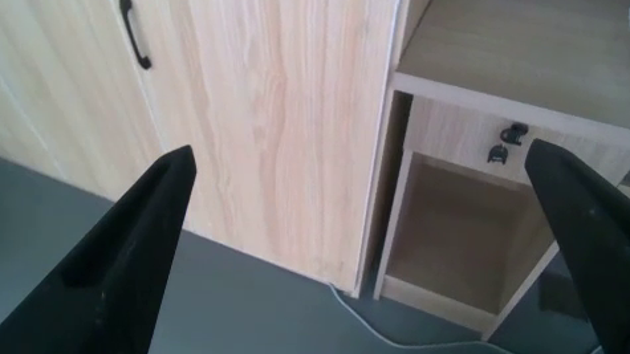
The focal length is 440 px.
Could you estimate how far pixel (381, 138) is from the camera? Give it in metres. -> 0.644
What's the range from the camera to pixel (499, 237)? Give it in metres. -> 1.033
What depth does the camera see pixel (199, 39) at? Give it in metres. -> 0.630
